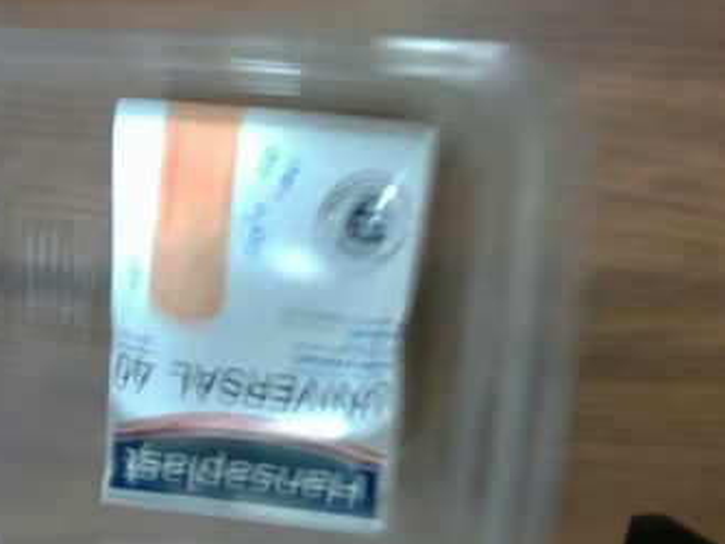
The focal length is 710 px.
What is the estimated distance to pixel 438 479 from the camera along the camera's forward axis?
0.233 m

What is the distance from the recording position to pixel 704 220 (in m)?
0.219

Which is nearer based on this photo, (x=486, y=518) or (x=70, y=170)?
(x=70, y=170)

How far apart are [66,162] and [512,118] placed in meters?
0.137

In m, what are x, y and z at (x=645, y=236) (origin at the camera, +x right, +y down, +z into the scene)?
(0.084, -0.010, 0.220)

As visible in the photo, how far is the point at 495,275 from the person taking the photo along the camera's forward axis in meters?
0.222

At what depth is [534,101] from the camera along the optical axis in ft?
0.698

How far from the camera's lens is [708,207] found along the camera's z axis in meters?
0.218

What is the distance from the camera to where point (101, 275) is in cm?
22.0

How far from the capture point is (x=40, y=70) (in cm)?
21.0

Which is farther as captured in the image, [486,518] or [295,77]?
[486,518]

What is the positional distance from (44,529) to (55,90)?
0.150m

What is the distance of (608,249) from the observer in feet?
0.722

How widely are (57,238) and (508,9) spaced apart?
0.502 ft

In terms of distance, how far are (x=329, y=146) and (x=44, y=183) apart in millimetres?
97

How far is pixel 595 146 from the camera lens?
0.706ft

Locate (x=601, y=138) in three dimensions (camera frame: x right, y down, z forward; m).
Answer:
(0.069, -0.039, 0.215)

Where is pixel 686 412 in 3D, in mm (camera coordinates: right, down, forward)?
(101, 44, 229)

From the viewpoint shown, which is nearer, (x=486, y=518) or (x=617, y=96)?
(x=617, y=96)

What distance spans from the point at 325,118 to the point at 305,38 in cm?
3.6

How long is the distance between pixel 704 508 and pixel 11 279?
23.6cm
